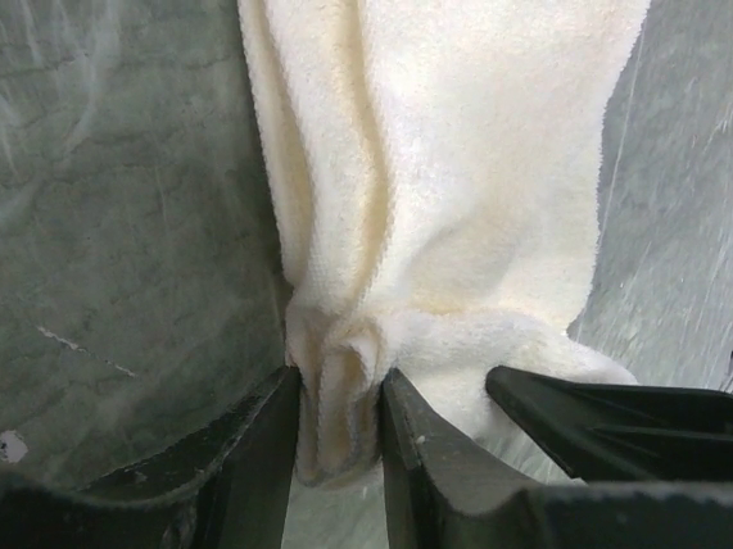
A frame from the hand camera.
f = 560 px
Which way, and how far, should the hand shift sideways to be centered on the towel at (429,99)? No need to be exact. -> right by 1 inch
fingertips to the towel, forward component along the gripper's pointing direction only? No need to be exact. -> approx. 2 inches
